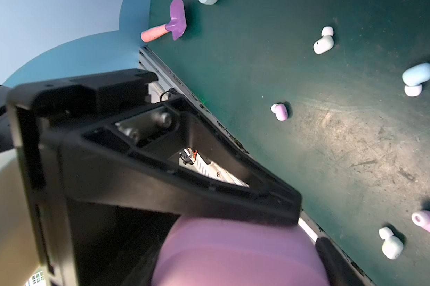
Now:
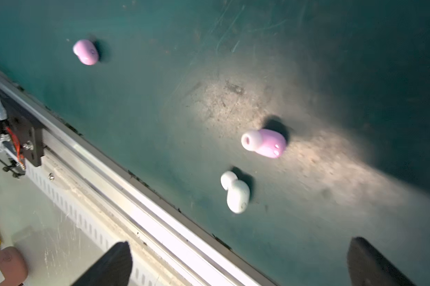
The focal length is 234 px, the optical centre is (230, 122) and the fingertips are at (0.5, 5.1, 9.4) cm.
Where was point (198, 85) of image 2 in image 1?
[372, 162]
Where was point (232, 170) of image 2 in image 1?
[388, 227]
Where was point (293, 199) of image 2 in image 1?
out of view
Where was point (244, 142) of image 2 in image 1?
[414, 218]
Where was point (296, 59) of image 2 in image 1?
out of view
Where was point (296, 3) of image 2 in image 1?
out of view
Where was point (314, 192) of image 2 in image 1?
out of view
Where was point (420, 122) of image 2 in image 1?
out of view
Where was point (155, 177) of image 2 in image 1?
[312, 206]
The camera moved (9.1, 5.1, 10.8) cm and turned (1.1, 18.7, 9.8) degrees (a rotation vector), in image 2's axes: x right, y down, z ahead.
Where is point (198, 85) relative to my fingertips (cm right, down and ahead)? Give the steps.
Same point in image 1: (372, 162)
Lens distortion: small
Corrected for the turn = (372, 162) rotated by (-1.1, -18.7, -9.8) degrees = (287, 146)
Disparity in x = 287 - 198 = 89 px
Pixels from centre = 287 - 230 = 57 px
Depth = (focal length × move right - pixels from centre × move ahead) / disparity = (234 × 9.1 - 57 × 10.8) / 89 = (2129.4 - 615.6) / 89 = 1513.8 / 89 = 17.0 cm
Right of the camera ≈ -2.3 cm
Down from the camera ≈ -2.5 cm
Offset = (right, down, depth) - fingertips = (-2.3, -2.5, 17.0) - (0.5, 5.1, 9.4) = (-2.8, -7.6, 7.6) cm
Between the fingers? no
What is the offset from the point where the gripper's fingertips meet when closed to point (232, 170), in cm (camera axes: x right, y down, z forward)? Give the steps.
Same point in image 1: (388, 227)
Lens distortion: small
Corrected for the turn = (388, 227) rotated by (-1.1, -18.7, -9.8) degrees = (308, 198)
Disparity in x = 308 - 232 = 76 px
Pixels from centre = 308 - 230 = 78 px
Depth = (focal length × move right - pixels from centre × move ahead) / disparity = (234 × 9.1 - 78 × 10.8) / 76 = (2129.4 - 842.4) / 76 = 1287 / 76 = 16.9 cm
Right of the camera ≈ 0.1 cm
Down from the camera ≈ 3.3 cm
Offset = (right, down, depth) - fingertips = (0.1, 3.3, 16.9) - (0.5, 5.1, 9.4) = (-0.4, -1.8, 7.5) cm
Between the fingers? no
